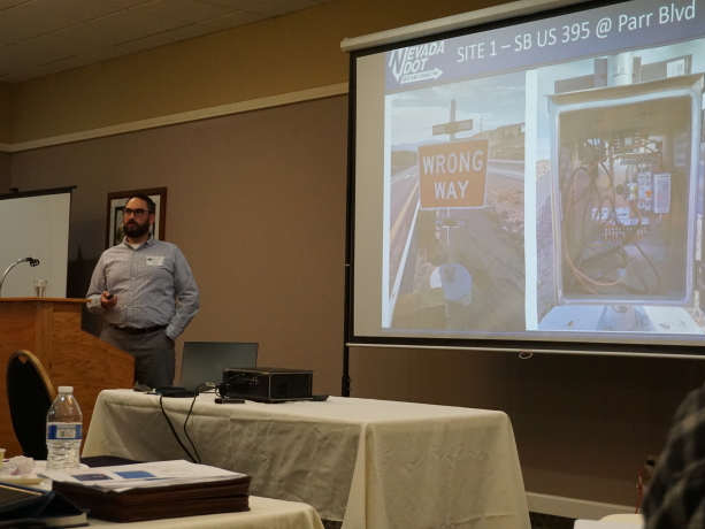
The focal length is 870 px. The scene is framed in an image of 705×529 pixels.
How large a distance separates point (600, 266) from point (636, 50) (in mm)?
902

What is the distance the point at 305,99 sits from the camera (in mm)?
5522

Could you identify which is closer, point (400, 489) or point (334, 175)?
point (400, 489)

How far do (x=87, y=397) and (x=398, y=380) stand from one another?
5.54 ft

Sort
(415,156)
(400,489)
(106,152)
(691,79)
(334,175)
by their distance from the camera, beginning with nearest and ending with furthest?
(400,489)
(691,79)
(415,156)
(334,175)
(106,152)

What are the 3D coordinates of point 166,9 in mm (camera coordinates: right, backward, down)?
(-1216, -5694, -1663)

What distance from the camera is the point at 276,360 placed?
5626 mm

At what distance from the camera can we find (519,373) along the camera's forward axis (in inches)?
174

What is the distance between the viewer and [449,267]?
411cm

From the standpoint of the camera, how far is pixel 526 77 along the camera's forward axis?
3.89 meters

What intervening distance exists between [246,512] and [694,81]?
2.72m

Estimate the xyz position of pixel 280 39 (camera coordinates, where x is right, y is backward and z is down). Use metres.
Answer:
(-0.48, -5.73, -1.48)

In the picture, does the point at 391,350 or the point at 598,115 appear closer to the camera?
the point at 598,115

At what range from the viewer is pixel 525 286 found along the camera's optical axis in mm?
3839

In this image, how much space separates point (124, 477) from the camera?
146 centimetres

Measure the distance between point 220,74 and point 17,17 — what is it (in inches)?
55.9

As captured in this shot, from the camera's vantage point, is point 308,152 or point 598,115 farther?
point 308,152

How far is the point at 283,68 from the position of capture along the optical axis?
18.7 ft

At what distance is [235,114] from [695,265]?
3529 mm

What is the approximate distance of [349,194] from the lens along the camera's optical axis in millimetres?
4461

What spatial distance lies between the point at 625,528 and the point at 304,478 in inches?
43.5

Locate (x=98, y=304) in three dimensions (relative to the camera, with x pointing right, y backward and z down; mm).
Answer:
(-1472, -5056, 230)

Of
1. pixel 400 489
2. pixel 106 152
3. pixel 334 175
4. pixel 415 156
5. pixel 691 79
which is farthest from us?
pixel 106 152
